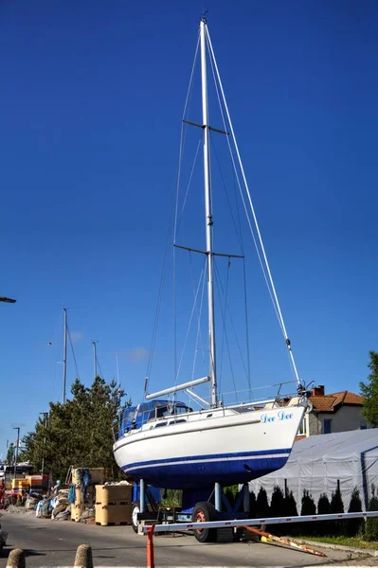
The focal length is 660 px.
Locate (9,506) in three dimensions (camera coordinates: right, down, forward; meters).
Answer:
(-11.13, 13.79, 40.88)

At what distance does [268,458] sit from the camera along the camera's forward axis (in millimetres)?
17484

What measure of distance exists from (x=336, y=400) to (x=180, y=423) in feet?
124

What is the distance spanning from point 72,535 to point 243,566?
9027 millimetres

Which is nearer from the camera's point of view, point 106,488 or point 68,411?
point 106,488

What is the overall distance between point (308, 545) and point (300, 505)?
6.36m

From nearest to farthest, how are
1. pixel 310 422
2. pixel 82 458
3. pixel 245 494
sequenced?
pixel 245 494, pixel 82 458, pixel 310 422

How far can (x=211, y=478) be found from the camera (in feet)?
62.7

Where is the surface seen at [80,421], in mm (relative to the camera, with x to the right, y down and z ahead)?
(-7132, 9023, 43281)

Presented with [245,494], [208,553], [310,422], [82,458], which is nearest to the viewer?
[208,553]

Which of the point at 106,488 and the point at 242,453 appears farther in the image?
the point at 106,488

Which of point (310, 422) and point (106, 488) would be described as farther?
point (310, 422)

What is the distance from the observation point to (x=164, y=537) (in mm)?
20125

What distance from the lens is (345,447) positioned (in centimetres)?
2303

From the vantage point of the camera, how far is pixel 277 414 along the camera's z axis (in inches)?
680

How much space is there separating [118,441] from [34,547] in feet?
26.1

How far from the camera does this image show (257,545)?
57.3 feet

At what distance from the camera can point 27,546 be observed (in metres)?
17.4

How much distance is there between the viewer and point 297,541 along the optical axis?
708 inches

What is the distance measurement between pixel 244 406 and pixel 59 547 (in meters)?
6.15

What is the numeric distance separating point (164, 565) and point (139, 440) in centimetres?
853

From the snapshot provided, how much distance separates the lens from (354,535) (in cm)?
1869

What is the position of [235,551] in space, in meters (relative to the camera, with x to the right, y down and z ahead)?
(1.14, 6.55, 16.17)
